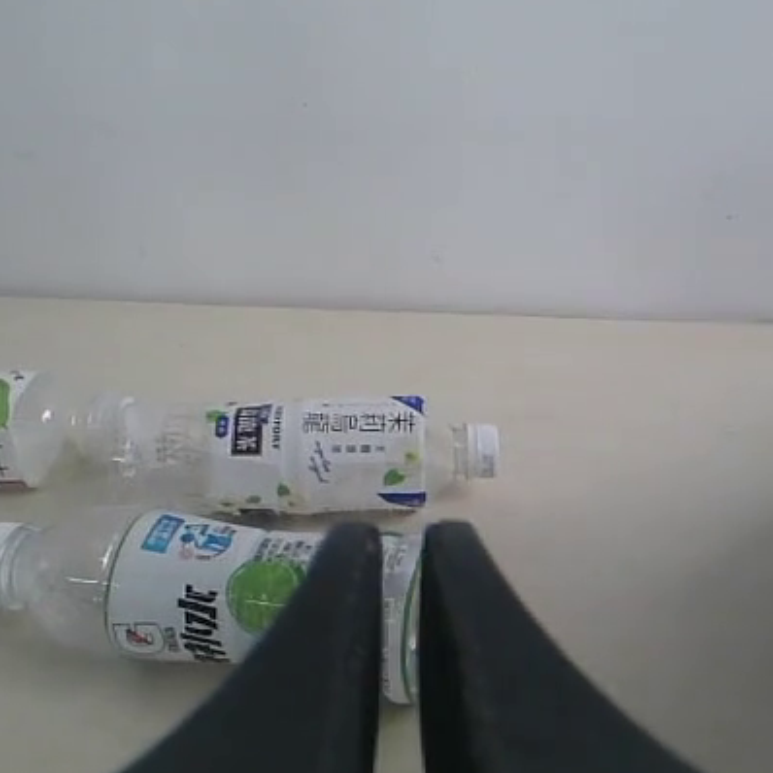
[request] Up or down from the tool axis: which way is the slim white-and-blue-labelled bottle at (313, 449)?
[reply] down
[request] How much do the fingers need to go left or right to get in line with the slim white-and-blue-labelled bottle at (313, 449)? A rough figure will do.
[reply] left by 4 cm
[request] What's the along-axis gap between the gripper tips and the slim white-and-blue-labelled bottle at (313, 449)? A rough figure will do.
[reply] about 36 cm
